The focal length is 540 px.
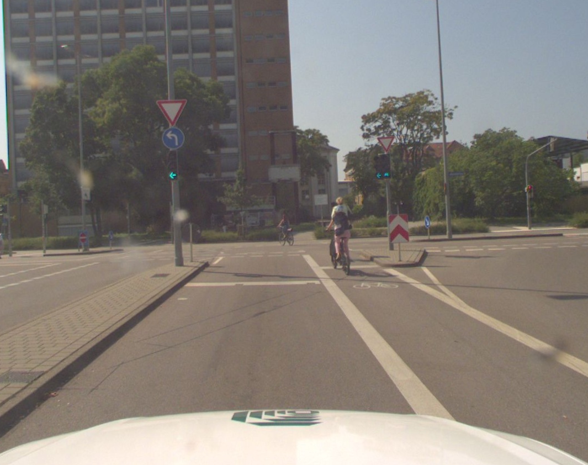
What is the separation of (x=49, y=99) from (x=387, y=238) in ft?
149

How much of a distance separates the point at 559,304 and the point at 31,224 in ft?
226

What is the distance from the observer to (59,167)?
165 ft

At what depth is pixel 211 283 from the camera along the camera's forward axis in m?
11.7

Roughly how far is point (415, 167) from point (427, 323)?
220 feet

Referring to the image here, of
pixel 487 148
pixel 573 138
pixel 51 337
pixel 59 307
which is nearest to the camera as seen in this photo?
pixel 51 337

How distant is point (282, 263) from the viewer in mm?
15967

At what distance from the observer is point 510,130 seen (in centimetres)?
4577

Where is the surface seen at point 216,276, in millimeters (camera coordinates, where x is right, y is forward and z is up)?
(-1920, 13092, -1039)

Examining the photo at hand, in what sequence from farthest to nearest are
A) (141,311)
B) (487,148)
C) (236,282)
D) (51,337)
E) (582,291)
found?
(487,148) > (236,282) > (582,291) > (141,311) > (51,337)

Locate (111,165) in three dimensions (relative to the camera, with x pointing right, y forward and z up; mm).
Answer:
(-17727, 50712, 6406)

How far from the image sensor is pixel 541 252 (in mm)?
16568

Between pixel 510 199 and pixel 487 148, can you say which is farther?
pixel 510 199

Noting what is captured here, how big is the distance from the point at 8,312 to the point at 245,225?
111 ft

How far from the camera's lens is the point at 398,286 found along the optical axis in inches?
417

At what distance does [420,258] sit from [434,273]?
8.82 ft

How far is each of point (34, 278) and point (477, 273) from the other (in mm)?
11683

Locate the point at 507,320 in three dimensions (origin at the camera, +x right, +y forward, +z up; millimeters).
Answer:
(2868, 7491, -1158)

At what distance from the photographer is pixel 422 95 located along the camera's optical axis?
6969 centimetres

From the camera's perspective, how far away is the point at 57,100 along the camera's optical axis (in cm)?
4985

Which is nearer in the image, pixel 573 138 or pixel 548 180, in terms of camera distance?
pixel 548 180

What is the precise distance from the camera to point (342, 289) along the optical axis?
412 inches

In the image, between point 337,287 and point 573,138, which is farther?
point 573,138
